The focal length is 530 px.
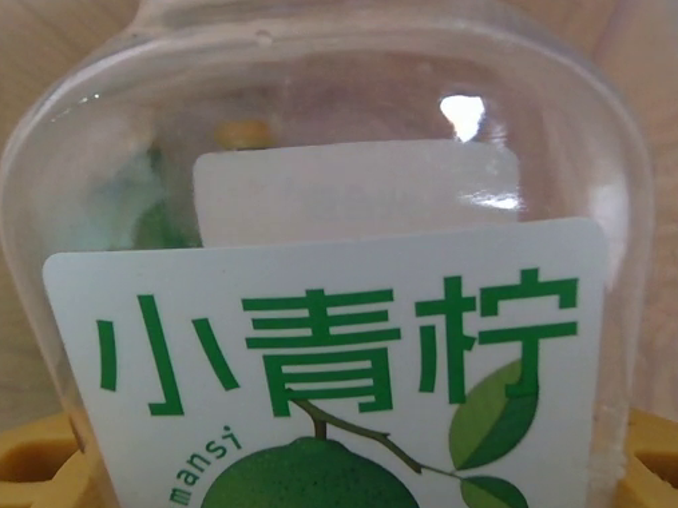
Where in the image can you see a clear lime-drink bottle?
(328, 242)

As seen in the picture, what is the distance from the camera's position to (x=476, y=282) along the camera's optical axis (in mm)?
53

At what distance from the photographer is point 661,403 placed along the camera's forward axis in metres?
0.305

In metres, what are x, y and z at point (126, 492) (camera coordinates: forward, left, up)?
(0.061, 0.024, -0.027)

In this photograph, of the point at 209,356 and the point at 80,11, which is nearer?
the point at 209,356

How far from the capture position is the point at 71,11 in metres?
0.184

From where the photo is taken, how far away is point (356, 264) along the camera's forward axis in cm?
5.2

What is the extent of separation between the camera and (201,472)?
59 millimetres

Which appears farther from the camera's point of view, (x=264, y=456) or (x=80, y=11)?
(x=80, y=11)

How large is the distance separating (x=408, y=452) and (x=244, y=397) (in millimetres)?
19

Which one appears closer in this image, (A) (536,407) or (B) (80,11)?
(A) (536,407)

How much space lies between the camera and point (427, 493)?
0.194 ft

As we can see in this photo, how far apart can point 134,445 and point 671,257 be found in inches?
12.98

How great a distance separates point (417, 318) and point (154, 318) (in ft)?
0.090

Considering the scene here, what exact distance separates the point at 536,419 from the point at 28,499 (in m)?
0.057

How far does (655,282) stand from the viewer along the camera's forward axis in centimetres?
30.5

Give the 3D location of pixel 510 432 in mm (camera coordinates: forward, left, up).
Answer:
(57, -19, -19)

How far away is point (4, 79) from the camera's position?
7.69 inches
